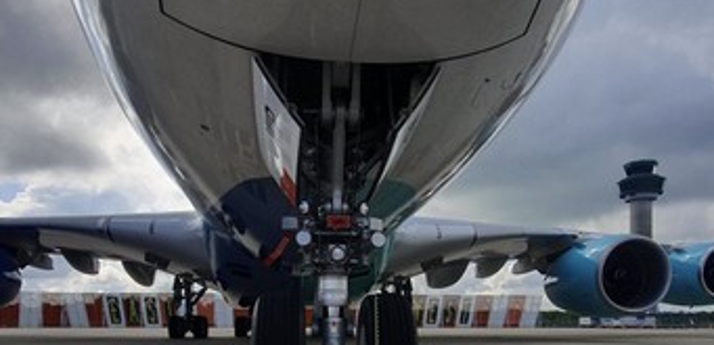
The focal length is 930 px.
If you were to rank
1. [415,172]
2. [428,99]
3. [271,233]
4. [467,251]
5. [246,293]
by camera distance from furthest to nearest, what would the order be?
[467,251]
[246,293]
[271,233]
[415,172]
[428,99]

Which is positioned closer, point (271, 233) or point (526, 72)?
point (526, 72)

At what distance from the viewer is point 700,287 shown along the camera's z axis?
16.5 metres

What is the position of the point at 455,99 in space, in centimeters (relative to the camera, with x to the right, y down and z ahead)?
(49, -37, 463)

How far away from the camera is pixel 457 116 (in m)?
4.87

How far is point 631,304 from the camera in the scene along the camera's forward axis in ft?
50.4

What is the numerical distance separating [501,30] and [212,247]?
381 inches

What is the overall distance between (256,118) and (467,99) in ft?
3.51

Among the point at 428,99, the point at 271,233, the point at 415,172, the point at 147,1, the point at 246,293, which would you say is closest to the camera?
the point at 147,1

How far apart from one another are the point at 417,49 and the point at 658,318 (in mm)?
67989

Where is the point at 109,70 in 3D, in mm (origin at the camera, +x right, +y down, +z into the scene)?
(-1355, -563, 5070)

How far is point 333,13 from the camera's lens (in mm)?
3768

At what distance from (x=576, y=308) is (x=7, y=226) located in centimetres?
973

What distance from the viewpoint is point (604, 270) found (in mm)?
15324

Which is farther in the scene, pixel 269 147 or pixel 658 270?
pixel 658 270

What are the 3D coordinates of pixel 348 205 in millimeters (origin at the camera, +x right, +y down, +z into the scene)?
(-48, 184, 5204)

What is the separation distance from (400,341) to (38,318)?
44974 mm

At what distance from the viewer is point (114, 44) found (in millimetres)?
4465

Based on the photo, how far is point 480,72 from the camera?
4.42 m

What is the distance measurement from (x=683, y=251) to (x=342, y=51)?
1437cm

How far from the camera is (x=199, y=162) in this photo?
5840 millimetres

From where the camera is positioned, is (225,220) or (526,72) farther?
(225,220)

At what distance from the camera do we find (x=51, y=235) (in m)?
16.2
